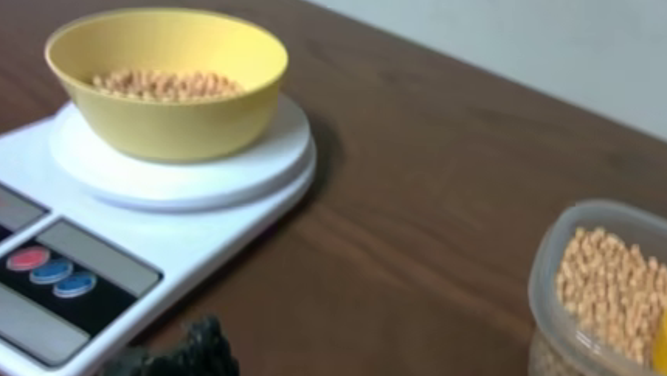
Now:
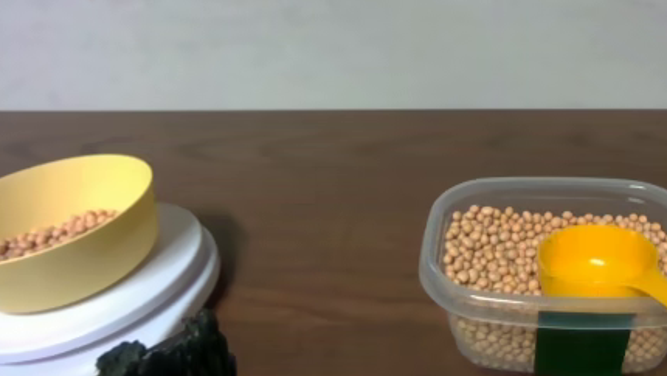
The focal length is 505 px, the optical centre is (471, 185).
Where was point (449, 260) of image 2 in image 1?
[561, 282]
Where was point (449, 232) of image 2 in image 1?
[568, 249]
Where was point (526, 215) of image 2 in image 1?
[652, 263]
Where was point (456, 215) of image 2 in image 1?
[580, 232]
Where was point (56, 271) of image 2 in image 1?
[168, 125]
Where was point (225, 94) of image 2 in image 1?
[367, 5]
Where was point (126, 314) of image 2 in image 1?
[213, 194]
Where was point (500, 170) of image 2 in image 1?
[616, 192]
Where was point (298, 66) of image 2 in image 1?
[448, 4]
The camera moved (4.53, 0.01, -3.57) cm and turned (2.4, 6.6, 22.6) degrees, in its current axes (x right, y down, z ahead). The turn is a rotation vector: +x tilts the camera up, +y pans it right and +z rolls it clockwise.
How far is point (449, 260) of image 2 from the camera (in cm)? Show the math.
Same point in image 1: (561, 282)
Lens distortion: small
Without the rotation = (561, 282) rotated by (-2.4, -6.6, -22.6) degrees = (538, 271)
Shift in x = 538 - 449 = 89 px
Pixels from centre = 538 - 471 = 67 px
Depth = (focal length × move right - pixels from centre × move ahead) / shift = (505 × 4.53 - 67 × (-3.57)) / 89 = (2287.65 - (-239.19)) / 89 = 2526.84 / 89 = 28.4 cm
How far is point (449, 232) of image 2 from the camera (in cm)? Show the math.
Same point in image 1: (568, 249)
Lens distortion: small
Without the rotation = (568, 249) rotated by (-2.4, -6.6, -22.6) degrees = (531, 238)
Shift in x = 531 - 449 = 82 px
Pixels from centre = 531 - 471 = 60 px
Depth = (focal length × move right - pixels from centre × move ahead) / shift = (505 × 4.53 - 60 × (-3.57)) / 82 = (2287.65 - (-214.2)) / 82 = 2501.85 / 82 = 30.5 cm
